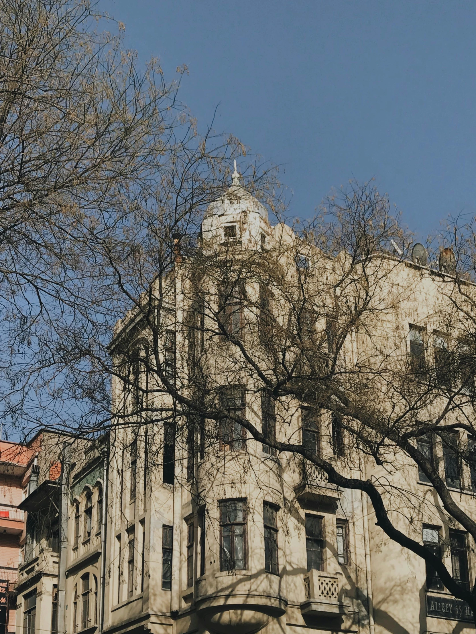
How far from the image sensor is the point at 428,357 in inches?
710

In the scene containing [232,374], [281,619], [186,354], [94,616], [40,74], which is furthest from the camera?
[94,616]

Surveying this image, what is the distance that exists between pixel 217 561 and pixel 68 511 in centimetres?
1117

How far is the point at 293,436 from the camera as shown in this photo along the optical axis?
2481 cm

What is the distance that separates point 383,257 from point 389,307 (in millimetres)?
976

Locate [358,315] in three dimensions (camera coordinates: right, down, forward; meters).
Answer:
(2.07, -0.03, 15.15)

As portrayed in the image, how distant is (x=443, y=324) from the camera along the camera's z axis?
18.3m

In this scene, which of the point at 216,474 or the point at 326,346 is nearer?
the point at 326,346

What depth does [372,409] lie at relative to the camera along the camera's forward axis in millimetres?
15344

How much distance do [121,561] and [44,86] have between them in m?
19.2

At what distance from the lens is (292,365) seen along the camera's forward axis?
15.2 meters

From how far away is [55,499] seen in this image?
35625mm

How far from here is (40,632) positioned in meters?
32.9

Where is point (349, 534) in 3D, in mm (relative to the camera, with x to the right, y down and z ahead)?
(3201, 6234, 25234)

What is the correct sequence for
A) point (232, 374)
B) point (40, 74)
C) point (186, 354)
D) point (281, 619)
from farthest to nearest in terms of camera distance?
point (281, 619) > point (232, 374) > point (186, 354) > point (40, 74)

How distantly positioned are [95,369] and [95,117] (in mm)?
3898

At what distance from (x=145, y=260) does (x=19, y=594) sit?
90.2 feet

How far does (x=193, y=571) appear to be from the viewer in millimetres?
24641

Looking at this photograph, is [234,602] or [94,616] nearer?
[234,602]

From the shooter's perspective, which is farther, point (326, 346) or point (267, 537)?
point (267, 537)

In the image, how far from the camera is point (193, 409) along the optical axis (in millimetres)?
14273

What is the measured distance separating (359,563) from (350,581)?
582 mm

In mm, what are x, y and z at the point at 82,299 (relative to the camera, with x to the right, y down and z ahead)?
(-1977, -227, 11195)
